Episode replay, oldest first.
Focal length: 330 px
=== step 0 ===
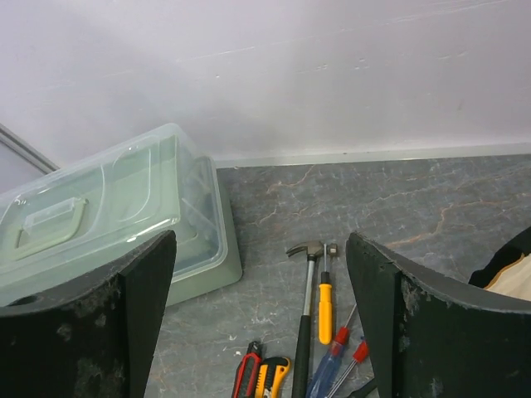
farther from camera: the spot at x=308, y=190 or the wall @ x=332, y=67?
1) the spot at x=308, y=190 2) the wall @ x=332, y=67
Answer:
1
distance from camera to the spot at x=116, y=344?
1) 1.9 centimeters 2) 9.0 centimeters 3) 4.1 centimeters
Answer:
2
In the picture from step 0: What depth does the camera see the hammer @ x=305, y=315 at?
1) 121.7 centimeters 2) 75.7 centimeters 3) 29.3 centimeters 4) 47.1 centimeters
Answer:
4
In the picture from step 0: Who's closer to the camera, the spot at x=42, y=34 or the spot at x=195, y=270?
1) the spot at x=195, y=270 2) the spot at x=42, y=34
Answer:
1
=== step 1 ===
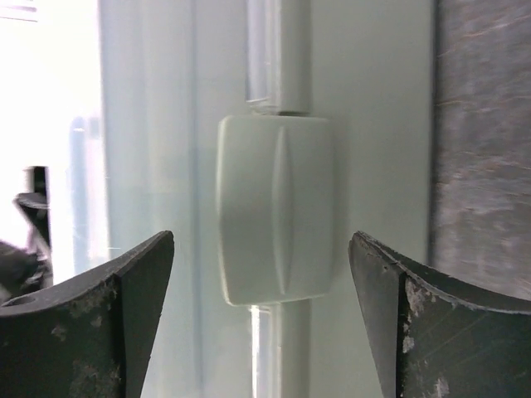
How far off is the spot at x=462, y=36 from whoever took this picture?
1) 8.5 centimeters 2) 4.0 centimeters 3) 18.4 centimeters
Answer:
3
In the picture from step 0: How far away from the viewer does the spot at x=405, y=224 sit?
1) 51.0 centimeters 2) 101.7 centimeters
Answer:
1
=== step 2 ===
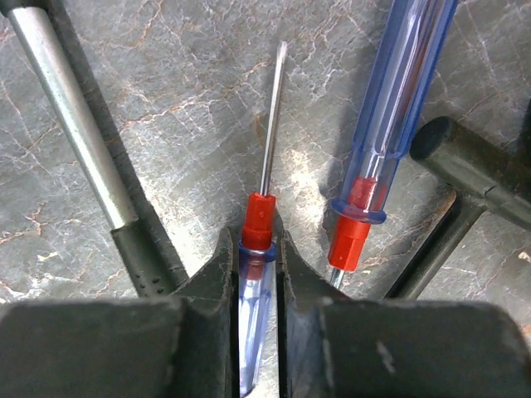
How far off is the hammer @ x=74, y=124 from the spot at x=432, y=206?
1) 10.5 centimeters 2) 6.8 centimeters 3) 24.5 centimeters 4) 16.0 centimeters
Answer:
4
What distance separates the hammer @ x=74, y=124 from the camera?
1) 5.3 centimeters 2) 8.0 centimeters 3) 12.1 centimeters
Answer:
3
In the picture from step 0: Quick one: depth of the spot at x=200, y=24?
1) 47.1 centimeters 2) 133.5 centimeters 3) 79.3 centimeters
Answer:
1
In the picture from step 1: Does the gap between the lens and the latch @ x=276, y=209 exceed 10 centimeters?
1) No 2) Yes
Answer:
2
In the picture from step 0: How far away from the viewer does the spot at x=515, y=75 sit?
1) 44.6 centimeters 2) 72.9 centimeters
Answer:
1
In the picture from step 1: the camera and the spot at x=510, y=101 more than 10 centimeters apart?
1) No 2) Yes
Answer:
2
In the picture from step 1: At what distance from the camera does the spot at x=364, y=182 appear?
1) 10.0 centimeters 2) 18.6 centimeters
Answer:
2
